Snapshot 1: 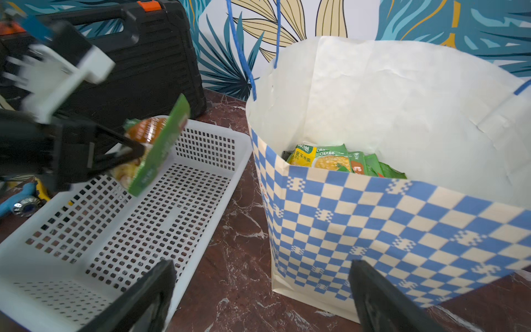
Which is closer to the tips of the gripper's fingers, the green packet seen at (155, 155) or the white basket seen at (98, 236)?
The green packet.
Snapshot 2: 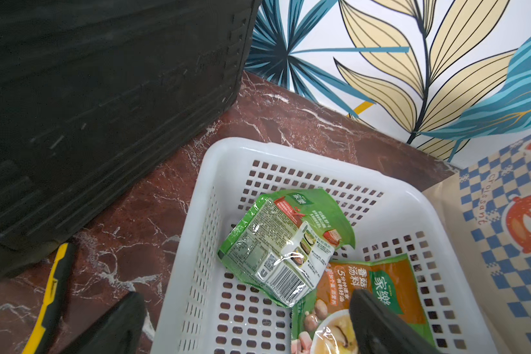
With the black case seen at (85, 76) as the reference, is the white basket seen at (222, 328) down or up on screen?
Down.
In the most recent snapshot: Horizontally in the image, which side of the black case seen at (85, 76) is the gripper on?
Right.
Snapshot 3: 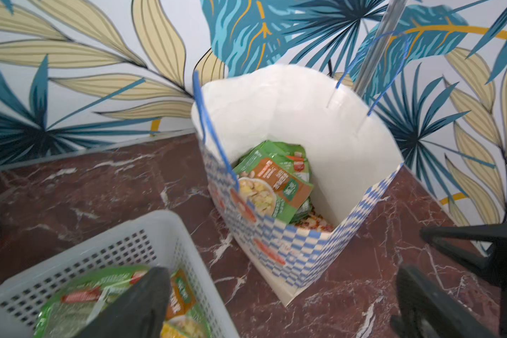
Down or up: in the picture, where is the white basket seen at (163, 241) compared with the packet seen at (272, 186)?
Down.
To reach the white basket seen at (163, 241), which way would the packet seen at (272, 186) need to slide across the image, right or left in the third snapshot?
Left.
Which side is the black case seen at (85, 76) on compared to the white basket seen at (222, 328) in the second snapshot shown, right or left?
Left.
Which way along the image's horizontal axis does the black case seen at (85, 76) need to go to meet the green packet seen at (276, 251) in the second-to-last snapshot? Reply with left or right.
Right.
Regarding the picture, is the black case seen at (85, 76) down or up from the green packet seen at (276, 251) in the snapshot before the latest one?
Up.
